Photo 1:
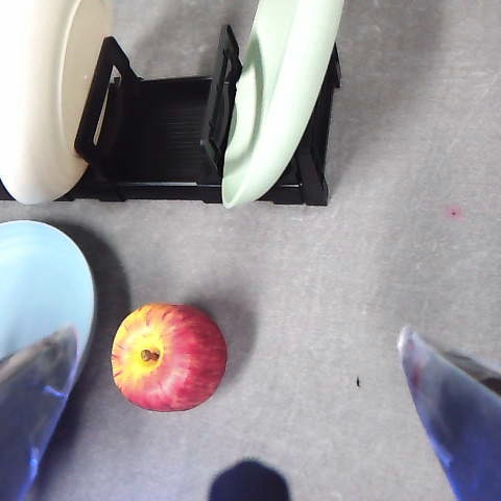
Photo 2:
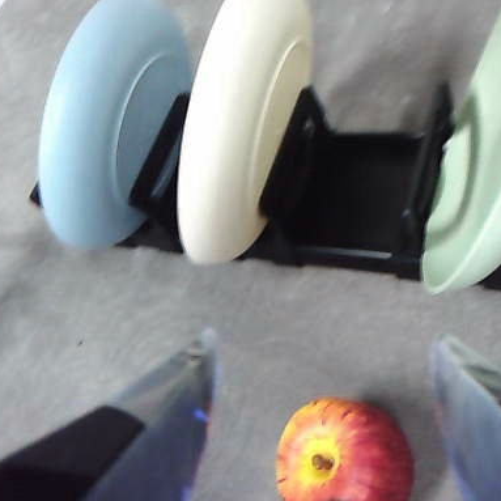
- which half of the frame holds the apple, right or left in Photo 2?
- right
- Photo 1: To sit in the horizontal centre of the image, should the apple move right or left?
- right
